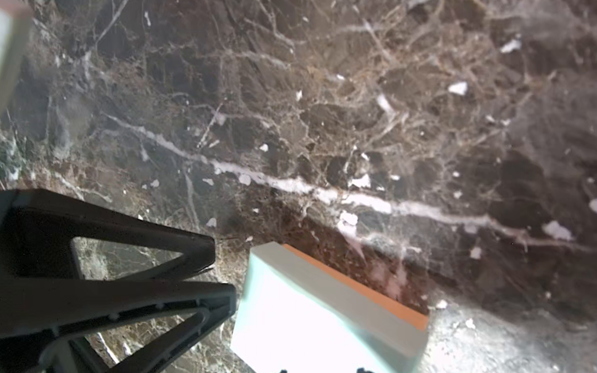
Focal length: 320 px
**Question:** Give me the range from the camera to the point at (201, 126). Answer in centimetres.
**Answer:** About 19.6 centimetres

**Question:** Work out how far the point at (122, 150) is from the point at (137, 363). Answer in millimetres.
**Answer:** About 155 millimetres

